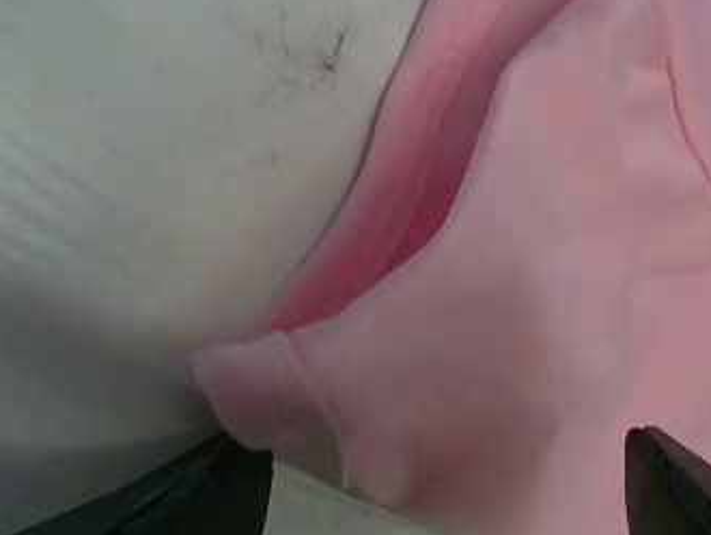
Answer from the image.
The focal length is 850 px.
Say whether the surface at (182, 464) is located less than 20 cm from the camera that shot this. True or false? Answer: true
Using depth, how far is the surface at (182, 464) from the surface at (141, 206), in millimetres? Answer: 44 mm
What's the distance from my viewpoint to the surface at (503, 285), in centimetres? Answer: 17.3 cm
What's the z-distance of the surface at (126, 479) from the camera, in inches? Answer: 5.6 in
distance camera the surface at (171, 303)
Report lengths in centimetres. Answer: 14.5 cm
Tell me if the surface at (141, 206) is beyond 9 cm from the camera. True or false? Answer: true
